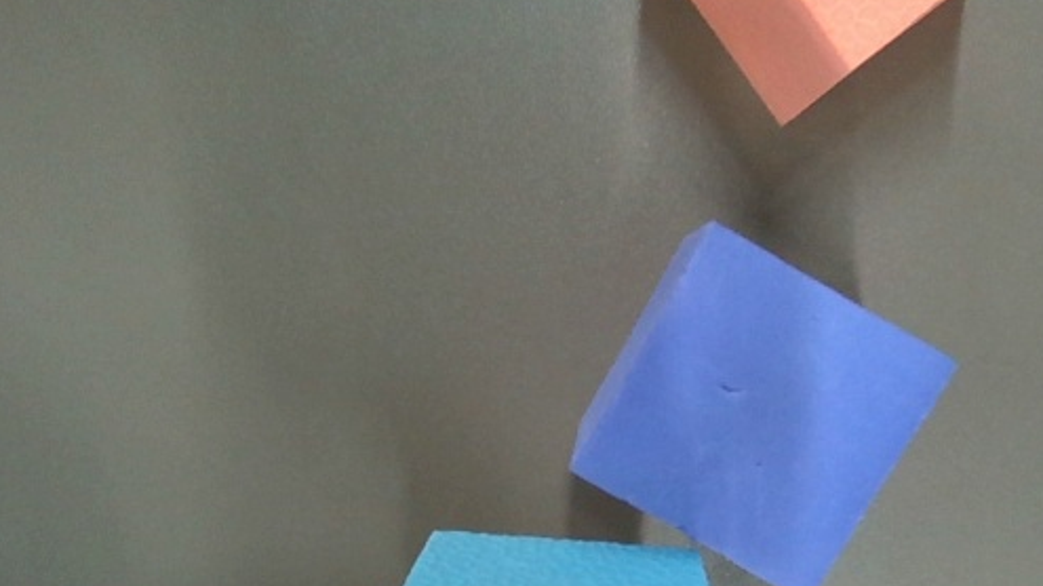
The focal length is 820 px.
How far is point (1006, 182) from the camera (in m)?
0.221
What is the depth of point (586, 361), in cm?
22.9
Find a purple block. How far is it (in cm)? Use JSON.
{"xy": [759, 405], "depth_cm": 17.1}
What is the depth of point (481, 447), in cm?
23.3
